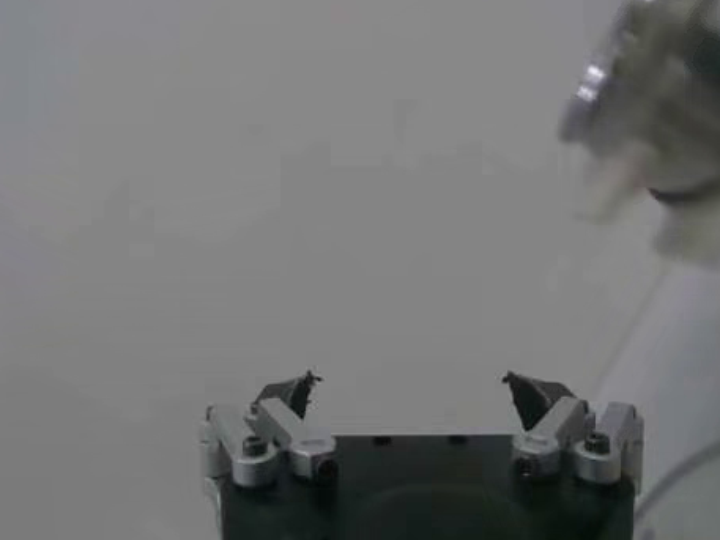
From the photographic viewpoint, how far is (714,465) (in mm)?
363

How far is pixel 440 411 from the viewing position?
0.564 meters

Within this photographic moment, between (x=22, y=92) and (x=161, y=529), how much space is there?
49.5 cm

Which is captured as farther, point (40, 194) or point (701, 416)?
point (40, 194)

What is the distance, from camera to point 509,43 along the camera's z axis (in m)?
0.495

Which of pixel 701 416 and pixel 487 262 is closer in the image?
pixel 701 416

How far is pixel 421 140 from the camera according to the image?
0.517m

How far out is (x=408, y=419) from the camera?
562 millimetres

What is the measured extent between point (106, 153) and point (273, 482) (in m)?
0.491

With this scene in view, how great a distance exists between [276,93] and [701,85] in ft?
1.309

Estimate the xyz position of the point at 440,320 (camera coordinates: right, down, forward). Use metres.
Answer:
(0.085, 0.053, 0.543)

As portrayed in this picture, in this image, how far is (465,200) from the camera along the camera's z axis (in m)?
0.523

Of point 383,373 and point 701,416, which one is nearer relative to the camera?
point 701,416

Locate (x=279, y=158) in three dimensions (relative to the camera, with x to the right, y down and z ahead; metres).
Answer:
(-0.081, -0.114, 0.530)

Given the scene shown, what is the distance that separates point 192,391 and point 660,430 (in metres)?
0.465

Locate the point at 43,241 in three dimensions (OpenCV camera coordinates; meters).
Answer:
(-0.336, -0.030, 0.562)

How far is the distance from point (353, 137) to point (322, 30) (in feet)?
0.353

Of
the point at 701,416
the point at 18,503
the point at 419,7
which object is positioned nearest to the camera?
the point at 701,416

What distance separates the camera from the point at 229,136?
0.531 metres

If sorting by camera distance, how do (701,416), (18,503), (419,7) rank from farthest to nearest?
(18,503), (419,7), (701,416)

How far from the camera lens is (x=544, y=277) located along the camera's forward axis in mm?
536

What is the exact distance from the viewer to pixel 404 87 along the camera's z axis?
51.0cm

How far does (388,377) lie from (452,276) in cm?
12.8
